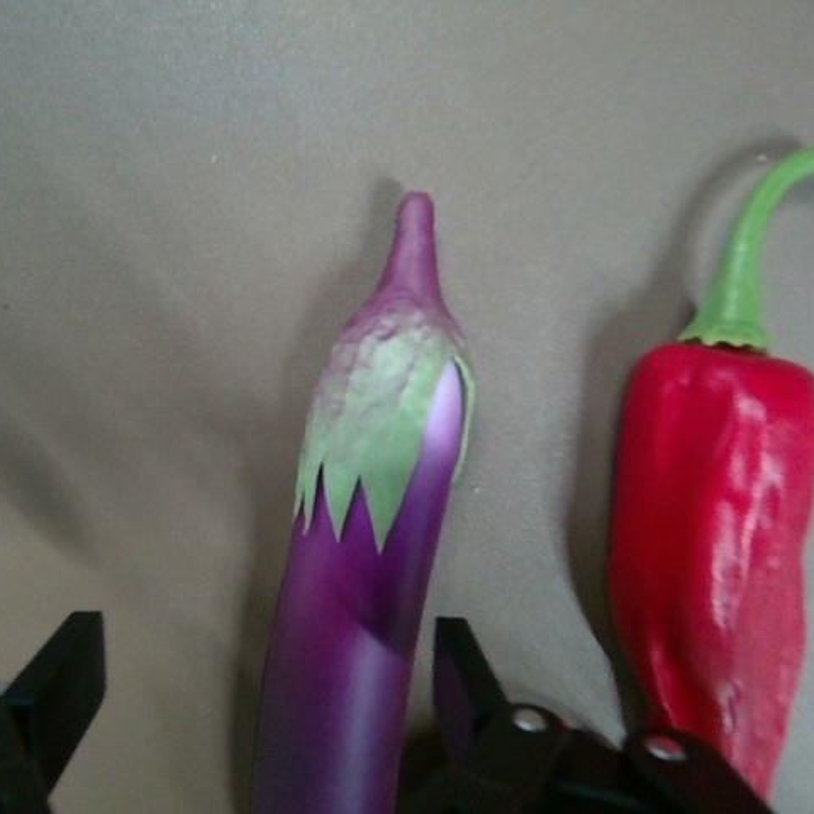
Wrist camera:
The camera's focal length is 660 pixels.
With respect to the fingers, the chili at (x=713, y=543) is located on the right.
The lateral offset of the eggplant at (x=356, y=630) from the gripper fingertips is 2 centimeters right.
